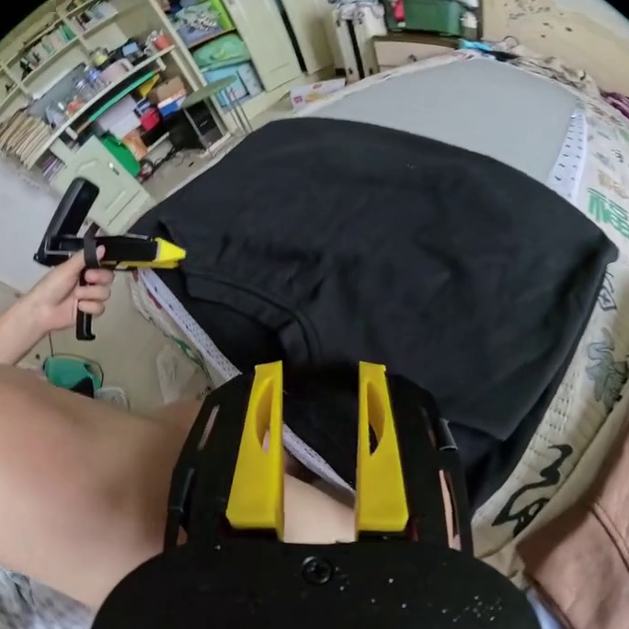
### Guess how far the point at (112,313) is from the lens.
1.287 meters

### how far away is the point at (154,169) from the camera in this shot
2.026 meters

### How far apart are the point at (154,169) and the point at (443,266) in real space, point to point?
2.773 meters

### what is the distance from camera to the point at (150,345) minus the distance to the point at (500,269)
0.912 meters

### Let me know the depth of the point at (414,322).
0.203 meters

